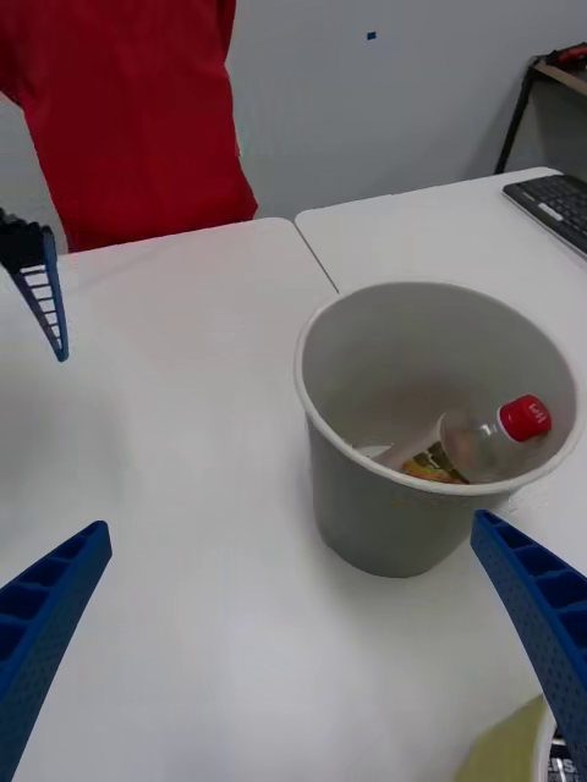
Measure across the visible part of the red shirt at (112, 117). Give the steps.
Actual size: about 34.2 cm
Edges: (28, 127), (232, 105)
Apparent size = sqrt((232 - 28)^2 + (127 - 105)^2) = 205 px
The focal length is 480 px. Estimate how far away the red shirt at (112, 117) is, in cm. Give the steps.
Distance = focal length * actual size / apparent size = 480 * 34.2 / 205 = 80.1 cm
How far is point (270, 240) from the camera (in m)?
0.84
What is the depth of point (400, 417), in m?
0.53
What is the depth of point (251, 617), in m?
0.45
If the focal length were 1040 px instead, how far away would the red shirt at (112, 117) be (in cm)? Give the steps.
Distance = focal length * actual size / apparent size = 1040 * 34.2 / 205 = 173.5 cm
